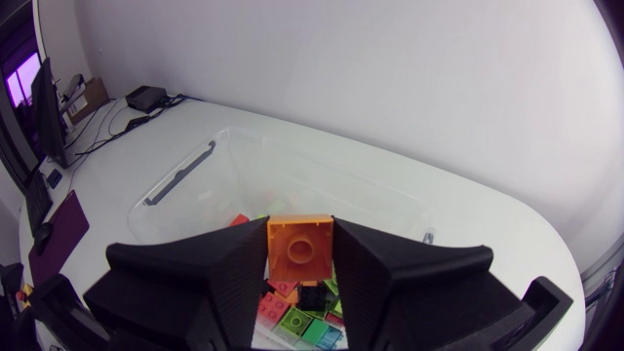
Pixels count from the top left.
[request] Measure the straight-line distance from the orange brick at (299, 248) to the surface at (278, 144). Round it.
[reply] Approx. 17 centimetres
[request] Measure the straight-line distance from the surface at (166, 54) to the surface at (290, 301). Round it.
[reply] Approx. 88 centimetres
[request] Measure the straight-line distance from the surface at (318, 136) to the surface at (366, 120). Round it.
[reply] Approx. 13 centimetres
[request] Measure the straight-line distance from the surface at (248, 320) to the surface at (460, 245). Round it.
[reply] Approx. 42 centimetres
